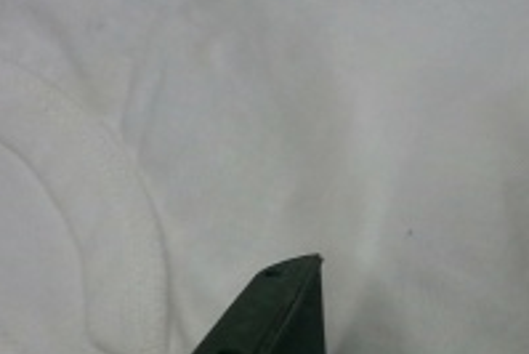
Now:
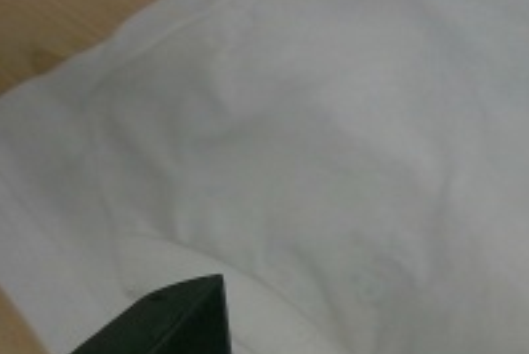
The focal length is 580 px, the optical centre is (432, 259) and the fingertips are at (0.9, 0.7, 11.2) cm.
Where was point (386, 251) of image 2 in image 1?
out of view
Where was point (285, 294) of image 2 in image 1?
[24, 64]
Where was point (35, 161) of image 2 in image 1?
out of view
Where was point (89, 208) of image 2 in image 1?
out of view
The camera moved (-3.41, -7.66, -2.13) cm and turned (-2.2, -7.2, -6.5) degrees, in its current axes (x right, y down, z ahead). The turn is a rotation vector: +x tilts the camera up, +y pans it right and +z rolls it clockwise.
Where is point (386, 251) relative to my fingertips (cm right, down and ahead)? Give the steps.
In image 1: out of view, so can't triangulate
Depth: about 18.1 cm
Right of the camera = (x - centre x) * depth / focal length = (386 - 432) * 18.1 / 580 = -1.4 cm
Down from the camera = (y - centre y) * depth / focal length = (251 - 259) * 18.1 / 580 = -0.2 cm
Offset = (right, down, depth) - fingertips = (-1.4, -0.2, 18.1) - (0.9, 0.7, 11.2) = (-2.3, -0.9, 6.9) cm
Between the fingers? no
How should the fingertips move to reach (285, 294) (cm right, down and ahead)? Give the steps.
In image 1: (24, 64)
Lens distortion: small
With the camera's turn undone = (24, 64) rotated by (2.2, 7.2, 6.5) degrees = (143, 16)
Parallax in y = 16 - 294 = -278 px
Pixels from centre = 16 - 259 = -243 px
Depth = (focal length * move down - pixels from centre * move ahead) / parallax = (580 * (-7.66) - (-243) * (-2.13)) / (-278) = (-4442.8 - 517.59) / (-278) = -4960.39 / (-278) = 17.8 cm
Right of the camera = (x - centre x) * depth / focal length = (285 - 432) * 17.8 / 580 = -4.5 cm
Down from the camera = (y - centre y) * depth / focal length = (294 - 259) * 17.8 / 580 = 1.1 cm
Offset = (right, down, depth) - fingertips = (-4.5, 1.1, 17.8) - (0.9, 0.7, 11.2) = (-5.4, 0.4, 6.6) cm
Between the fingers? no
